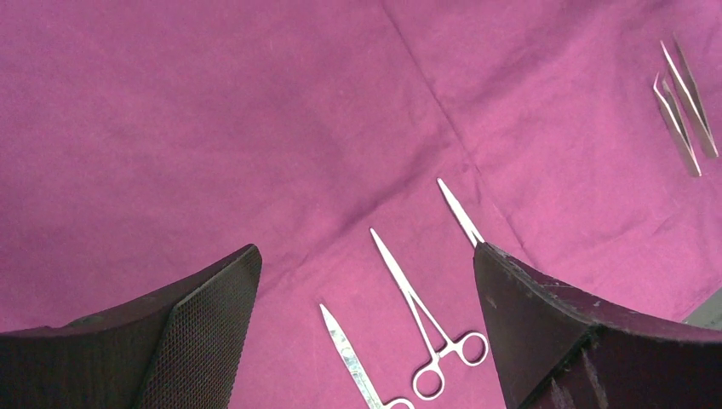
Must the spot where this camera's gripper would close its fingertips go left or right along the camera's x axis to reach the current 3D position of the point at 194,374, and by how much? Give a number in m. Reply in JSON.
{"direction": "left", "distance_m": 0.044}

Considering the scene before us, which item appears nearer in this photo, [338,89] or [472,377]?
[338,89]

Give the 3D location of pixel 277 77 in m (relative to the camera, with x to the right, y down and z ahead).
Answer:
(-0.062, -0.089, 0.257)

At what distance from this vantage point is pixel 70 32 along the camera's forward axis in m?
0.223

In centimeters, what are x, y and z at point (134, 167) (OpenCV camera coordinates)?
(-15.2, -2.4, 23.9)

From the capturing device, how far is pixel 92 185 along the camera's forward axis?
23.3 cm

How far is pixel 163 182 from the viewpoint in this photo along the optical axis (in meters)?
0.244

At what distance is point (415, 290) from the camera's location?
11.78 inches

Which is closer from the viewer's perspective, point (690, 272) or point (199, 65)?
point (199, 65)

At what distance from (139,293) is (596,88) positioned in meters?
0.404

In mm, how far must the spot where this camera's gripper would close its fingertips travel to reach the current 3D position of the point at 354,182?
134

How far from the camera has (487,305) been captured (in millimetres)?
131

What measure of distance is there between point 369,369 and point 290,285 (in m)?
0.096

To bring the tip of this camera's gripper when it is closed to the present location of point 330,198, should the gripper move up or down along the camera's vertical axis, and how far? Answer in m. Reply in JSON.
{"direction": "up", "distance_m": 0.023}

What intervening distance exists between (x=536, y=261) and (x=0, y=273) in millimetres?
391

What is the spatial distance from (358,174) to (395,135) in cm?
4.2

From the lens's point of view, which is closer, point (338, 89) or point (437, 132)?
point (338, 89)

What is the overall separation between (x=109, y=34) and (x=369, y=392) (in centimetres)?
31.4

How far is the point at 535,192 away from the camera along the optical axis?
0.321 meters

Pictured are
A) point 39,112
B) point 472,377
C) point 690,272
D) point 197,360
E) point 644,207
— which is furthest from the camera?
point 690,272

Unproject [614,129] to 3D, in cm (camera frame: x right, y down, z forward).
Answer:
(22.9, -6.9, 33.8)

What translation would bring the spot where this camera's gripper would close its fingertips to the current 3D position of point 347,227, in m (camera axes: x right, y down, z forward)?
(-0.015, -0.002, 0.130)

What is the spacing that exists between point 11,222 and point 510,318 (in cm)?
28.6

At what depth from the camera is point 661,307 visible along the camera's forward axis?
0.374 metres

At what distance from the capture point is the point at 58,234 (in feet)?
0.755

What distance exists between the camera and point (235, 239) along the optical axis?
259 mm

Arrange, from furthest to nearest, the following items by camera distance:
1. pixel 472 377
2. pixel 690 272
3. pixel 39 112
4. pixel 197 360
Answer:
pixel 690 272, pixel 472 377, pixel 39 112, pixel 197 360
